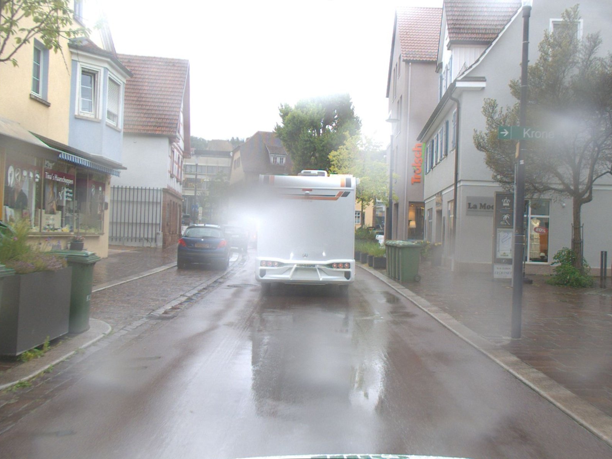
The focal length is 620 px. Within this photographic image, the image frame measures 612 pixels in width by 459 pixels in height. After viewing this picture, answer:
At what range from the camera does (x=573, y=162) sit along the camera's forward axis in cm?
1745

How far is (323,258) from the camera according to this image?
44.6ft

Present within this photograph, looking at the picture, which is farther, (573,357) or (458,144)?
(458,144)

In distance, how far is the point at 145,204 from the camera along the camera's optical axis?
3339 cm

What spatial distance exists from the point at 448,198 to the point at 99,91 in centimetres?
1373

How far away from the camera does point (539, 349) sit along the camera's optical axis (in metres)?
7.71

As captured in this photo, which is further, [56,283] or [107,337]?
[107,337]

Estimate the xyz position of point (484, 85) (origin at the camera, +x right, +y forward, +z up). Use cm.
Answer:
(616, 2114, 475)

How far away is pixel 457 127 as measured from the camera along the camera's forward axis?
902 inches

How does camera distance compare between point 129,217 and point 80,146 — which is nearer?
point 80,146

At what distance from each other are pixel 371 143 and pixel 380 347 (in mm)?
23554

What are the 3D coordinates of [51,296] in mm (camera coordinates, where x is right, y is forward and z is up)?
(-3015, 7430, -754)

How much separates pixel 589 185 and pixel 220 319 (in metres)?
12.7

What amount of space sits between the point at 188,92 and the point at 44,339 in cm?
3384

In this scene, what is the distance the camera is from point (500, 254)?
721 inches

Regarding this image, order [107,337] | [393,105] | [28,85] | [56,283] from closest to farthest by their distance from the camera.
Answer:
[56,283], [107,337], [28,85], [393,105]

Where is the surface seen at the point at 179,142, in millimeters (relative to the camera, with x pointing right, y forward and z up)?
(-7105, 35063, 4701)

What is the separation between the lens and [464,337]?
28.1 ft

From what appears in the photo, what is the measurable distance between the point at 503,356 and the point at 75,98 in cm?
1609

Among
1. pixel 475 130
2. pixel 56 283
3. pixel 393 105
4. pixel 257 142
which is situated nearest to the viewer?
pixel 56 283

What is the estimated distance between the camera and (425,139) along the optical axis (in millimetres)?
32501

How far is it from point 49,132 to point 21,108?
1.75 meters

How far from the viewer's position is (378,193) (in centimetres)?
2982
